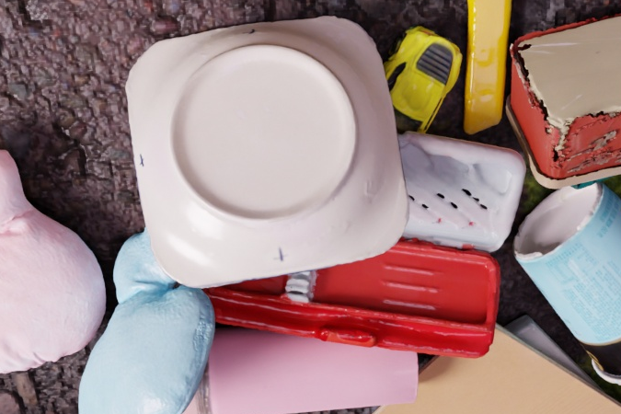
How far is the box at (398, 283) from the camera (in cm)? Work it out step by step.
Opposite edges: (207, 291), (498, 289)
Real size ≈ 19.6 cm
Size in the image = sqrt((498 - 207)^2 + (291 - 289)^2) = 291 px
Focal length ≈ 840 px
Depth = focal length * real size / size in the image = 840 * 19.6 / 291 = 56.6 cm
